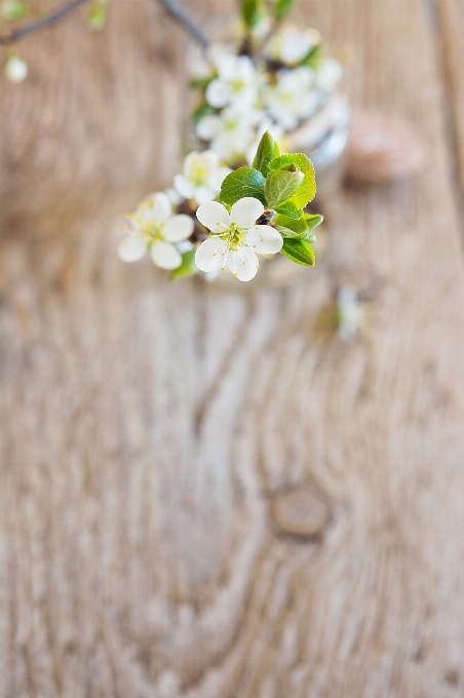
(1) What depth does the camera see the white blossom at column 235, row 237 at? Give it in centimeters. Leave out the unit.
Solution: 30
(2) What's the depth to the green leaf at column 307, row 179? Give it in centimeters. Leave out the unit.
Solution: 29
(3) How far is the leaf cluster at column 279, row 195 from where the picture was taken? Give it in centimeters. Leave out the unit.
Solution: 28
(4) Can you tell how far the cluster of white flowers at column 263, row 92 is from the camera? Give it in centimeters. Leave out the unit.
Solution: 42
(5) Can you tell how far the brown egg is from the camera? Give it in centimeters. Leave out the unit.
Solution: 50
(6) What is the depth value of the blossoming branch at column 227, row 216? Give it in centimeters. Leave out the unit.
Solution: 29
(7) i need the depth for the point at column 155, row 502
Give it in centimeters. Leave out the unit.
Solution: 45
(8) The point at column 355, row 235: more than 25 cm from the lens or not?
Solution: yes
